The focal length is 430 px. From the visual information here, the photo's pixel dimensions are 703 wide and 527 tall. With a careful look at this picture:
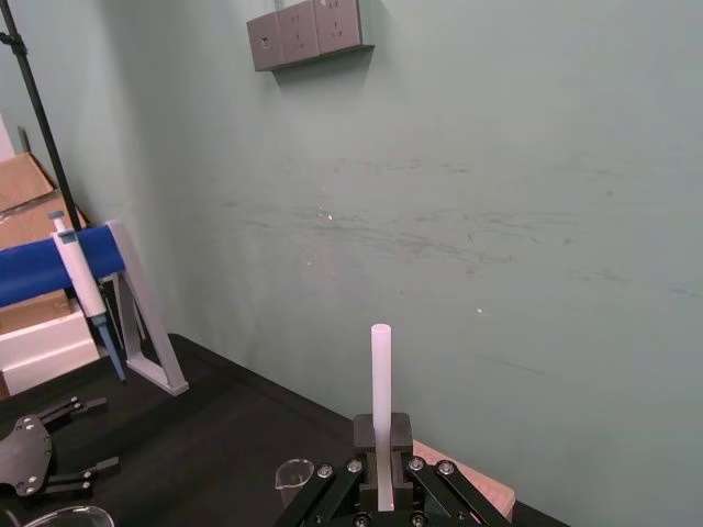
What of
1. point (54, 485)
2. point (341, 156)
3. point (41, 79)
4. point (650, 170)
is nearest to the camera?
point (54, 485)

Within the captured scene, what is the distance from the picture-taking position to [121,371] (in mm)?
602

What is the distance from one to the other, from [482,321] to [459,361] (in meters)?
0.10

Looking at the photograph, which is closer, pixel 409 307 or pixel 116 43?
pixel 409 307

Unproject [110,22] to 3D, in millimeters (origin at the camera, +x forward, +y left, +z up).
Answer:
(1157, 663, 671)

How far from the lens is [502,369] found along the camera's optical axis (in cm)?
72.5

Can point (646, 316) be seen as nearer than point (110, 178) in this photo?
Yes

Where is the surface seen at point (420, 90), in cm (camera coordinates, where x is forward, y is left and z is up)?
(65.3, -9.7, 27.3)

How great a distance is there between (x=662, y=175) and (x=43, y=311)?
183.2cm

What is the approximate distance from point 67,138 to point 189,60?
970 millimetres

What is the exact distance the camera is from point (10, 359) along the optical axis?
4.830 feet

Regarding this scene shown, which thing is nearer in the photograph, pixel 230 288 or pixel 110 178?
pixel 230 288

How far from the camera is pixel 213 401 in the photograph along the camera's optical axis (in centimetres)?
64.9

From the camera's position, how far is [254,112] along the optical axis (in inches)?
35.72

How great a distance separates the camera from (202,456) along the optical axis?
542 mm

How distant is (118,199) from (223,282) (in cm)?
60.9

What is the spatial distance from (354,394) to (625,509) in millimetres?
554

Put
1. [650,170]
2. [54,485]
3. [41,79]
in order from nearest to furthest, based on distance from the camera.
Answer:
[54,485], [650,170], [41,79]

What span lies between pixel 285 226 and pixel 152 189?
23.81 inches

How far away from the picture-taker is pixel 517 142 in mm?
587

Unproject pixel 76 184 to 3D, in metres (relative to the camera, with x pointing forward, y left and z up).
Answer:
(1.740, 1.134, 0.347)

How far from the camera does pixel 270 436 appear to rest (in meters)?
0.56

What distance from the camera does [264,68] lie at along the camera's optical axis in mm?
792
